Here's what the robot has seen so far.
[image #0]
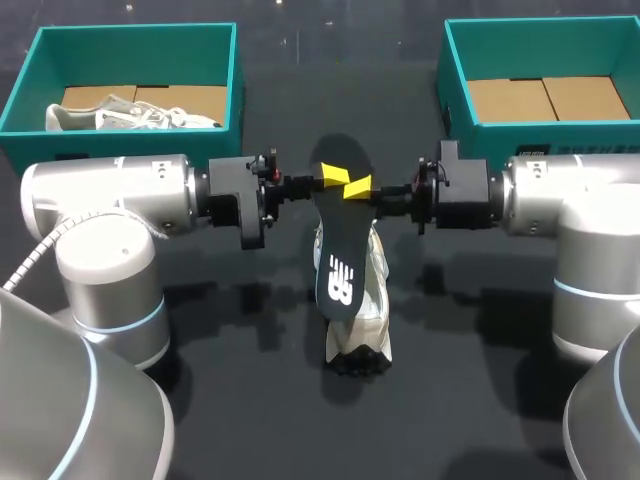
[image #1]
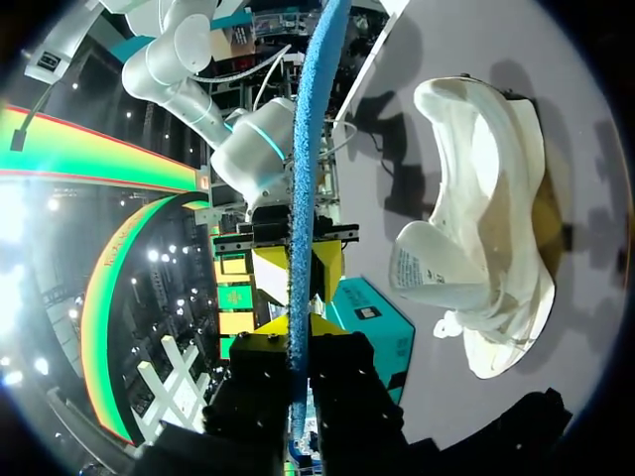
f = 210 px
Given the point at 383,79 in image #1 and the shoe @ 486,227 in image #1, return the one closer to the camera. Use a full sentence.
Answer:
For the point at 383,79 in image #1 versus the shoe @ 486,227 in image #1, closer to the camera is the shoe @ 486,227 in image #1.
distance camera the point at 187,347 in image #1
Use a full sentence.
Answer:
The distance from the camera to the point at 187,347 in image #1 comes out to 4.851 metres.
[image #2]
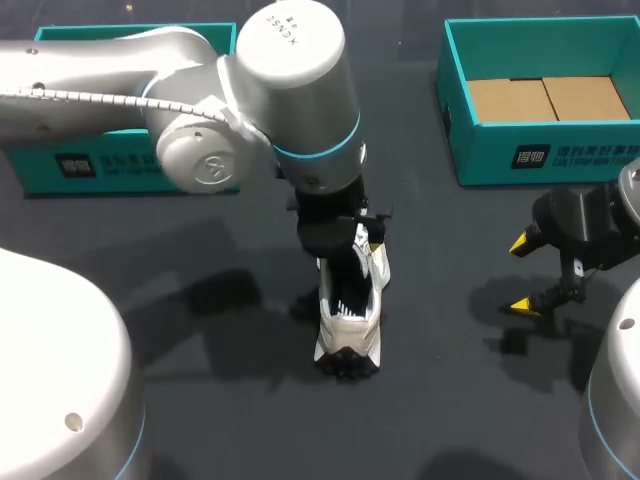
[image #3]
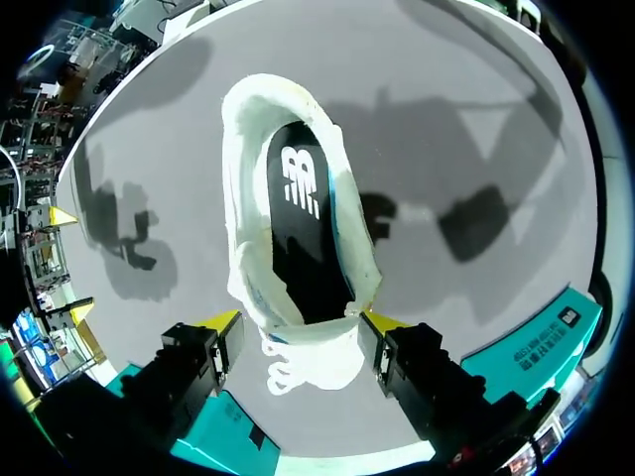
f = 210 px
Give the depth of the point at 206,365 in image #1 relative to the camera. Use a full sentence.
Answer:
The depth of the point at 206,365 in image #1 is 5.473 metres.
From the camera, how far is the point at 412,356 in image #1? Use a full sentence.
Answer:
The range from the camera to the point at 412,356 in image #1 is 0.362 metres.
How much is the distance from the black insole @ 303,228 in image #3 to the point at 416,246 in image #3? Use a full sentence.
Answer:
The vector from the black insole @ 303,228 in image #3 to the point at 416,246 in image #3 has a length of 0.123 metres.
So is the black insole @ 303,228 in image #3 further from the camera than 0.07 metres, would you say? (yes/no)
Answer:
Yes.
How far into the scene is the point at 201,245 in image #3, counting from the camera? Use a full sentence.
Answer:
The range from the camera to the point at 201,245 in image #3 is 0.231 metres.
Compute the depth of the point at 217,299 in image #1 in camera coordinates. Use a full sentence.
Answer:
Measured from the camera, the point at 217,299 in image #1 is 6.536 metres away.
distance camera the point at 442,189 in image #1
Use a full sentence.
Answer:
The camera sees the point at 442,189 in image #1 at a depth of 0.150 metres.
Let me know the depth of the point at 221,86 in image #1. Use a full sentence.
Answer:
The estimated depth of the point at 221,86 in image #1 from the camera is 1.878 metres.
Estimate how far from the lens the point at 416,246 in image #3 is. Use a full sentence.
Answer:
The point at 416,246 in image #3 appears at a camera distance of 0.201 metres.
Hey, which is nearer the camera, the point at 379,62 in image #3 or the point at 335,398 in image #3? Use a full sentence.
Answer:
Between the point at 379,62 in image #3 and the point at 335,398 in image #3, the lens is nearest to the point at 379,62 in image #3.
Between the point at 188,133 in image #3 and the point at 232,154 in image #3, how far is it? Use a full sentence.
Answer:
A string stretched from the point at 232,154 in image #3 to the point at 188,133 in image #3 would measure 0.150 metres.
